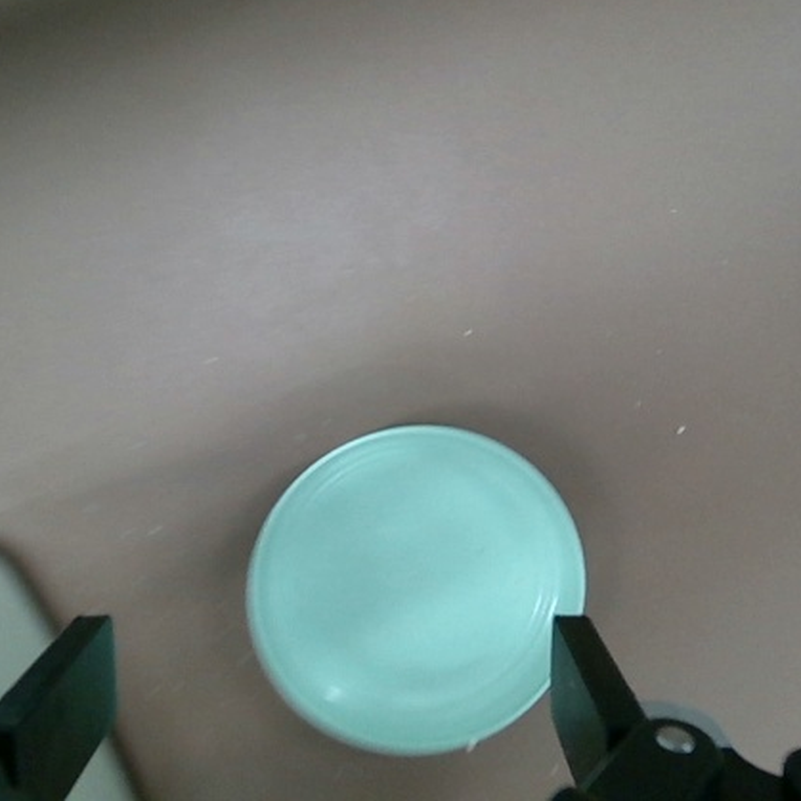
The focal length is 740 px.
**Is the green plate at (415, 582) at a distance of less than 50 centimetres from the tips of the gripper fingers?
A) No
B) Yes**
B

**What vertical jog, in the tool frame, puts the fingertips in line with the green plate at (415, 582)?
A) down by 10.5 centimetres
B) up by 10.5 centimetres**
A

